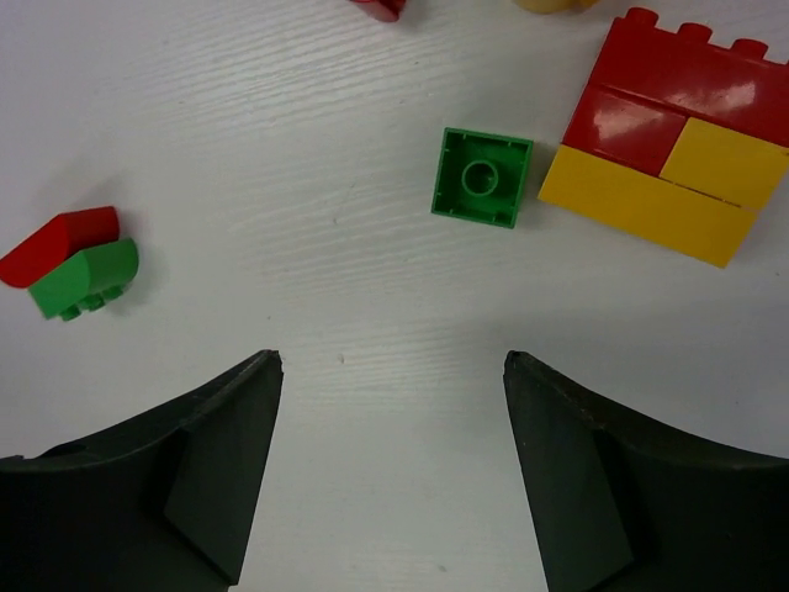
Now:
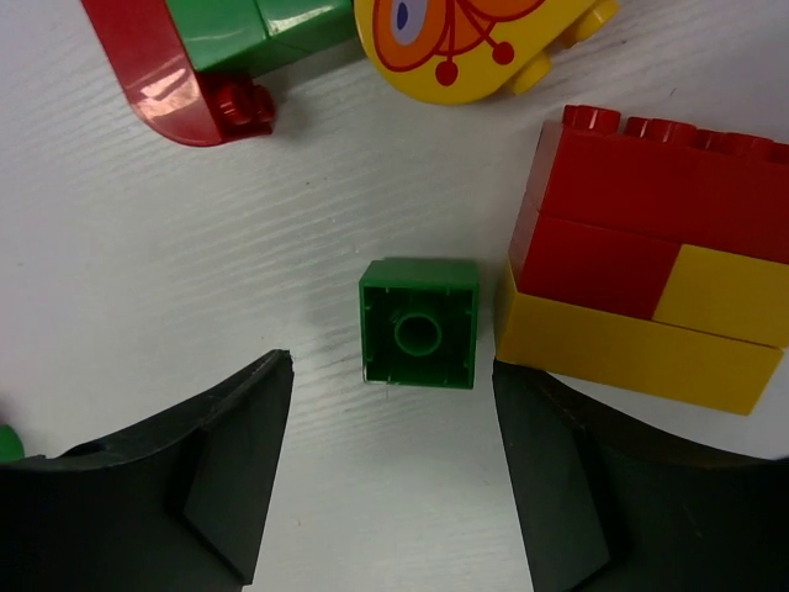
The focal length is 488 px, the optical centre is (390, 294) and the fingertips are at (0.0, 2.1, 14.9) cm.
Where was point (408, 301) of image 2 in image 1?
[478, 148]
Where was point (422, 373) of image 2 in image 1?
[477, 209]
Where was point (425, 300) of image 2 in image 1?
[491, 151]
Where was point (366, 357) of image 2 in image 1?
[437, 191]
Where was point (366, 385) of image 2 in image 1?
[433, 215]
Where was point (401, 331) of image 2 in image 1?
[467, 174]
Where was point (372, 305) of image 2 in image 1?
[450, 149]
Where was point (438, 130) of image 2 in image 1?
[525, 31]
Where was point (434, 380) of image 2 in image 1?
[485, 217]
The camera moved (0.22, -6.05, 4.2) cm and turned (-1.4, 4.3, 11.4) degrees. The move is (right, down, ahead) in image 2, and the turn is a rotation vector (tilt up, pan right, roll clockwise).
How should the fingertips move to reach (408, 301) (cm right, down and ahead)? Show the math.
Match in image 1: (478, 148)
Lens distortion: small
With the camera's turn undone = (478, 148) rotated by (1.4, -4.3, -11.4) degrees = (410, 125)
Disparity in y = 125 − 301 = -176 px
Pixels from centre = 125 − 294 = -169 px
Depth = (focal length × move down − pixels from centre × move ahead) ÷ disparity = (488 × (-6.05) − (-169) × 4.2) ÷ (-176) = (-2952.4 − (-709.8)) ÷ (-176) = -2242.6 ÷ (-176) = 12.7 cm
Right of the camera = (x − centre x) × depth ÷ focal length = (408 − 390) × 12.7 ÷ 488 = 0.5 cm
Down from the camera = (y − centre y) × depth ÷ focal length = (301 − 294) × 12.7 ÷ 488 = 0.2 cm
From the fingertips = (right, down, depth) − fingertips = (0.5, 0.2, 12.7) − (0.0, 2.1, 14.9) = (0.5, -1.9, -2.2) cm
Between the fingers? no
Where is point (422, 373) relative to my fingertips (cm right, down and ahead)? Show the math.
Match in image 1: (477, 209)
Lens distortion: small
With the camera's turn undone = (477, 209) rotated by (1.4, -4.3, -11.4) degrees = (421, 186)
Disparity in y = 186 − 373 = -187 px
Pixels from centre = 186 − 294 = -108 px
Depth = (focal length × move down − pixels from centre × move ahead) ÷ disparity = (488 × (-6.05) − (-108) × 4.2) ÷ (-187) = (-2952.4 − (-453.6)) ÷ (-187) = -2498.8 ÷ (-187) = 13.4 cm
Right of the camera = (x − centre x) × depth ÷ focal length = (422 − 390) × 13.4 ÷ 488 = 0.9 cm
Down from the camera = (y − centre y) × depth ÷ focal length = (373 − 294) × 13.4 ÷ 488 = 2.2 cm
From the fingertips = (right, down, depth) − fingertips = (0.9, 2.2, 13.4) − (0.0, 2.1, 14.9) = (0.9, 0.1, -1.5) cm
Between the fingers? maybe
